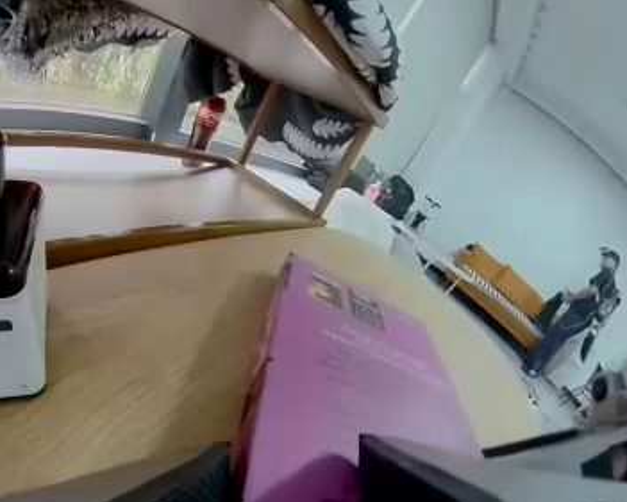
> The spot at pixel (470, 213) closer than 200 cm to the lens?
No.
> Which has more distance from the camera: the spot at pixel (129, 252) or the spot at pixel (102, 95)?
spot at pixel (102, 95)
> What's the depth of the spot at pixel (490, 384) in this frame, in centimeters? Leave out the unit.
30.9
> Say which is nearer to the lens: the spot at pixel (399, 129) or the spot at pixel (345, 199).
spot at pixel (345, 199)
